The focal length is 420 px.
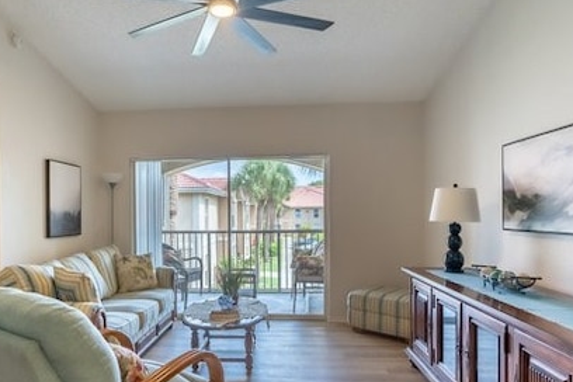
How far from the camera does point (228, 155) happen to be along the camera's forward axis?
15.9 ft

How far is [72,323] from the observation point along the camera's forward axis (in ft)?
4.33

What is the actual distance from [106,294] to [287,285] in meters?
2.39

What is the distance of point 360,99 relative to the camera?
476cm

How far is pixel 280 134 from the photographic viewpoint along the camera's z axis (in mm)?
4841

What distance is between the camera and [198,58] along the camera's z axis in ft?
12.9

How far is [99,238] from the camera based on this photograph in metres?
4.70

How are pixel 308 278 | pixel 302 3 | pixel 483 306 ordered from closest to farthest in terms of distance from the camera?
pixel 483 306
pixel 302 3
pixel 308 278

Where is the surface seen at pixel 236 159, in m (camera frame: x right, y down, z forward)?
(-0.59, -0.36, 4.91)

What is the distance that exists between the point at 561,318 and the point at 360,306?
242cm

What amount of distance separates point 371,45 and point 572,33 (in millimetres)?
1597

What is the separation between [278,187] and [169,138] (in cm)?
142

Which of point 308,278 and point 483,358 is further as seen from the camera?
point 308,278

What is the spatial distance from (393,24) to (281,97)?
4.79 ft

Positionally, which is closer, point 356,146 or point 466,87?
point 466,87

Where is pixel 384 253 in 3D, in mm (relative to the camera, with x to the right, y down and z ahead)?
(1063, 703, 4763)

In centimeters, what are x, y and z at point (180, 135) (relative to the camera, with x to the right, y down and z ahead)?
(-125, -64, 488)

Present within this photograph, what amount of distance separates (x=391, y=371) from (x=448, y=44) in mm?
2785

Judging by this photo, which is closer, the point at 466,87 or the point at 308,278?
the point at 466,87

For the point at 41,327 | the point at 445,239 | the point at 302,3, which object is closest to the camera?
the point at 41,327

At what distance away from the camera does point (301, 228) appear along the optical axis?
5.16 meters

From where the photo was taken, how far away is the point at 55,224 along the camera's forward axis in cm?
379

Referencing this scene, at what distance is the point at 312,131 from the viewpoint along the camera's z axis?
4.84 meters
